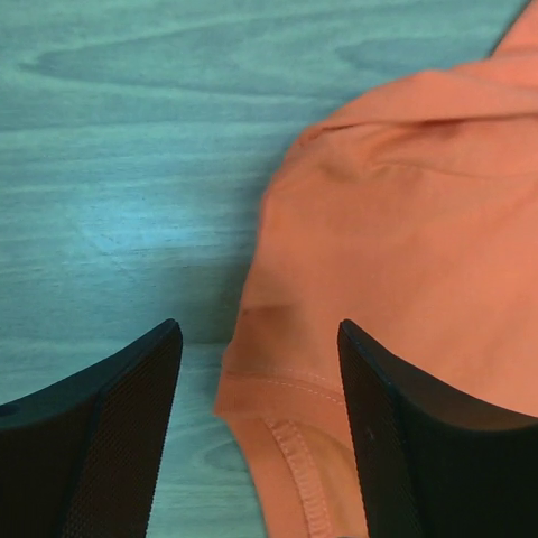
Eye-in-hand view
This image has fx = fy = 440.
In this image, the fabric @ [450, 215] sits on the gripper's right.
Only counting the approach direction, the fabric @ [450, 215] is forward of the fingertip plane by 2.2 in.
